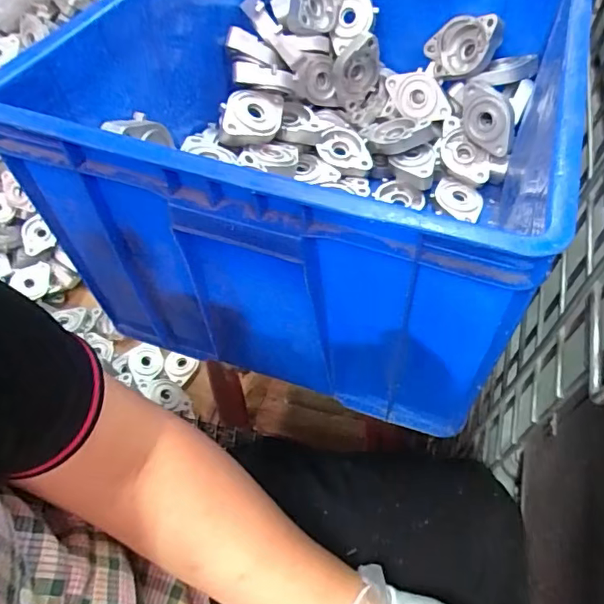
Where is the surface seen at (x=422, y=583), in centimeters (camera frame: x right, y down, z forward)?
(10.3, 23.4, 43.3)

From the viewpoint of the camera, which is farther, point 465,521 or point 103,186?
point 465,521

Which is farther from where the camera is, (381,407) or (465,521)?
(381,407)

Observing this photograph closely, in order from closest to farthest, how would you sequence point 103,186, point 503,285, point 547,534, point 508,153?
1. point 503,285
2. point 103,186
3. point 508,153
4. point 547,534

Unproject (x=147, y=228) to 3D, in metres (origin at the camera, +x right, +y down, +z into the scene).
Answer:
(-0.117, -0.058, 0.413)

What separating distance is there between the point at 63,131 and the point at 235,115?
0.936ft

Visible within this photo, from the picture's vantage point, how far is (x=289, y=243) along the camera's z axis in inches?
13.66

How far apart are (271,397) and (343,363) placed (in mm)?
589

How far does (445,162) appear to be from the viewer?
0.694m

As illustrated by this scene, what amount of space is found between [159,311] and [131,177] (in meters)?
0.193

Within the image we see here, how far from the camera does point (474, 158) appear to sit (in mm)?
679

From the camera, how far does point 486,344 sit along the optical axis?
1.215 feet

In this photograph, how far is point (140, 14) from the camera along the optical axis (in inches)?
19.42

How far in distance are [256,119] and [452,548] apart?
0.492 meters

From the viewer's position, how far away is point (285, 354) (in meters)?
0.507

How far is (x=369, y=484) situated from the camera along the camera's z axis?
1.511 ft

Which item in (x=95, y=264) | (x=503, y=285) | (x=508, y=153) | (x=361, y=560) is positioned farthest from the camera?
(x=508, y=153)

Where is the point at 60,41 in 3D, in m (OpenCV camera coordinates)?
(-0.182, -0.200, 0.407)

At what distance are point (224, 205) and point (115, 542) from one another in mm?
247

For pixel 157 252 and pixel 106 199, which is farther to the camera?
pixel 157 252

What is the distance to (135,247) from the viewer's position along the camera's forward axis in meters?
0.447

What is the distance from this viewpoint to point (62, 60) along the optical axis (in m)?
0.421

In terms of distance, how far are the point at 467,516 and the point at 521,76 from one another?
0.545 meters
